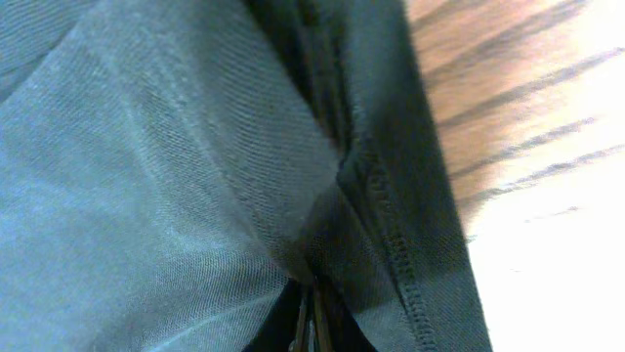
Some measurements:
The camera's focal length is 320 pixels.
Input: What's the fingertip-to-target distance if the target is the fabric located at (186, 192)? Reply in plain English.
Output: Estimated at 47 millimeters.
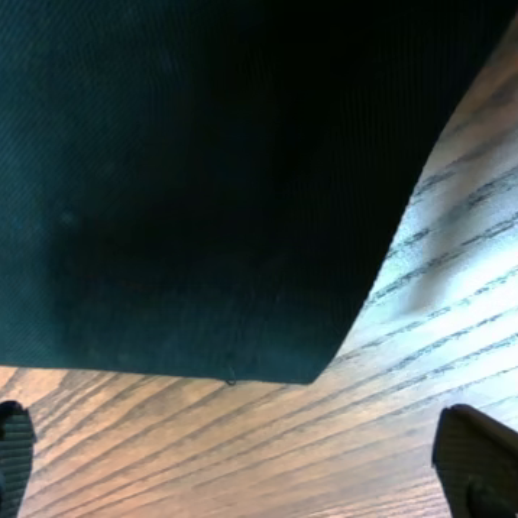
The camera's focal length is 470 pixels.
Input: What's the fingertip-to-target distance if the target is the black fabric located at (97, 177)? Reply in plain English.
Output: Estimated at 57 millimeters.
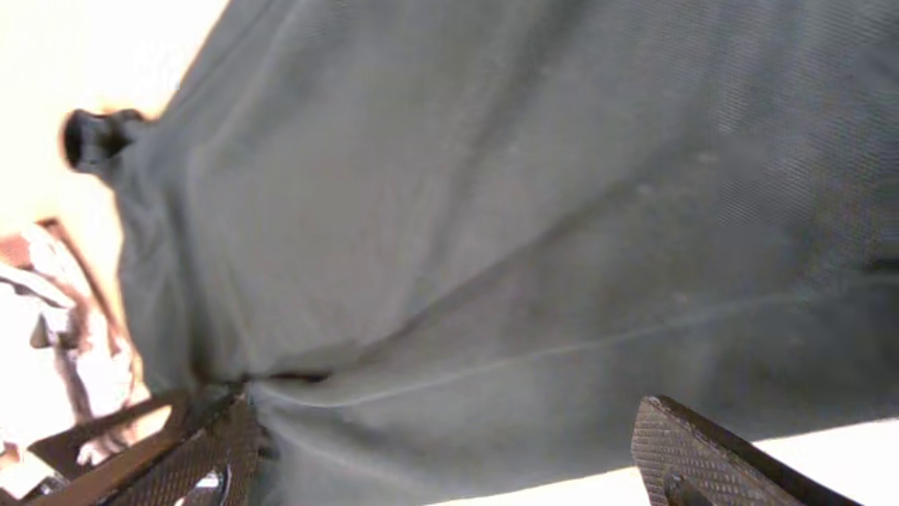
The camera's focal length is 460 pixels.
Input: What's the fingertip-to-target distance if the target is the black fabric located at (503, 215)? Reply in plain English.
Output: Estimated at 100 millimeters.
